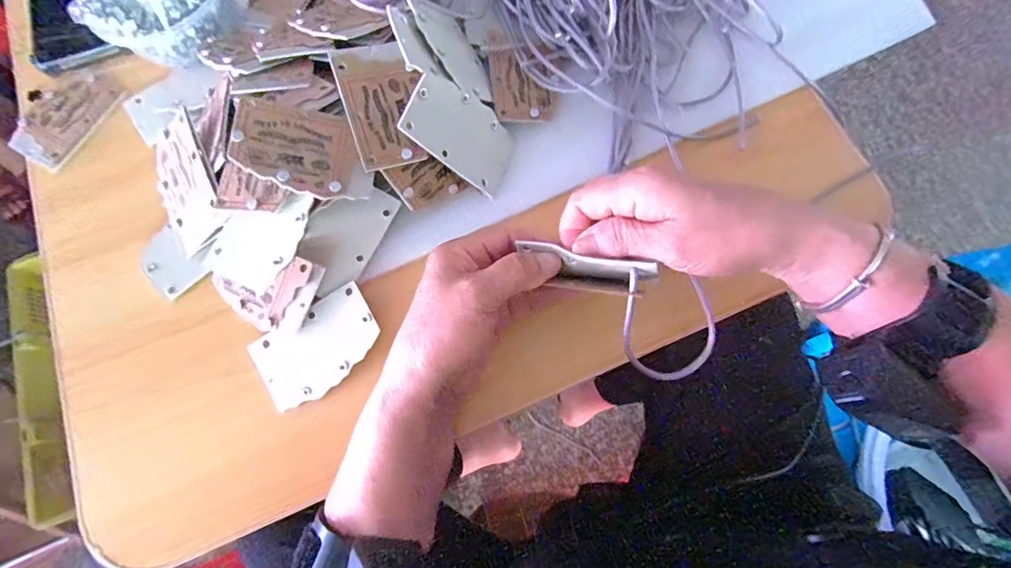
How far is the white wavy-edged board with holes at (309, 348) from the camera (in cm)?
31.5
